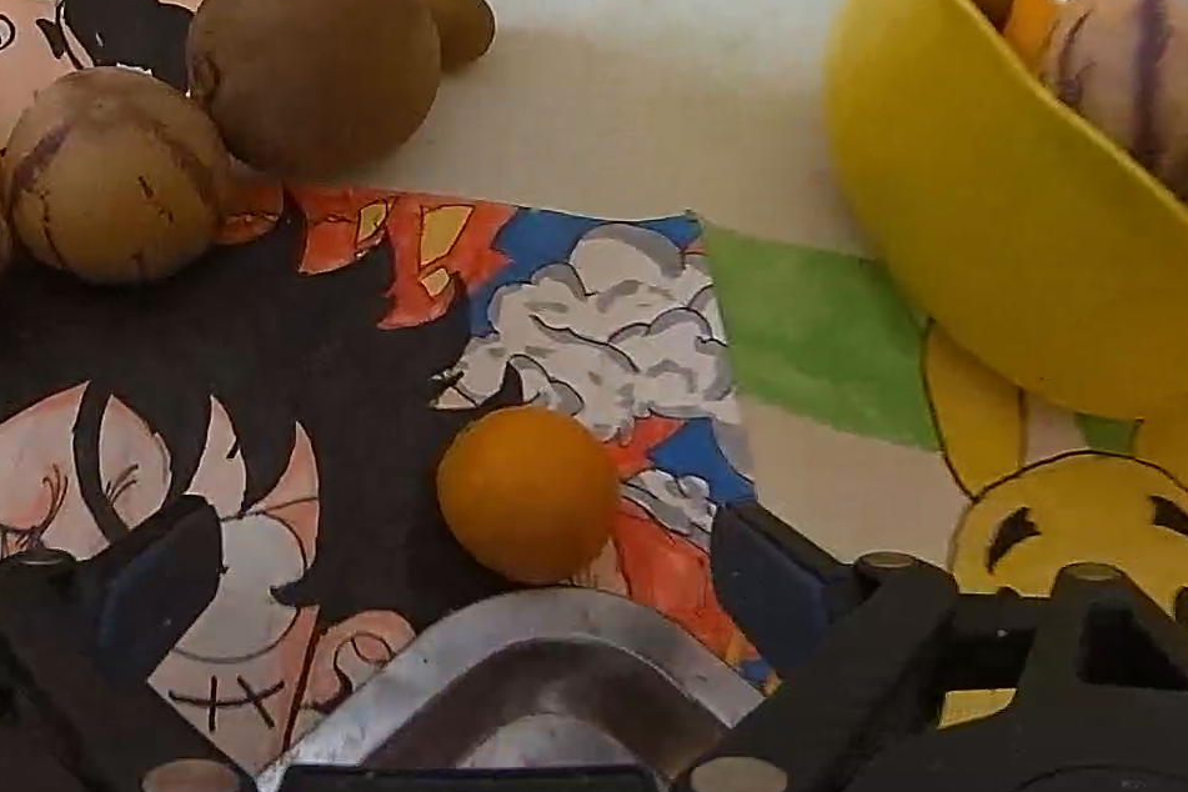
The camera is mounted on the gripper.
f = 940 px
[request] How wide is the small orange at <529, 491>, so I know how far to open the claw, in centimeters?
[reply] 3.6
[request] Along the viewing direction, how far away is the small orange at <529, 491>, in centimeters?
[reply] 16.8
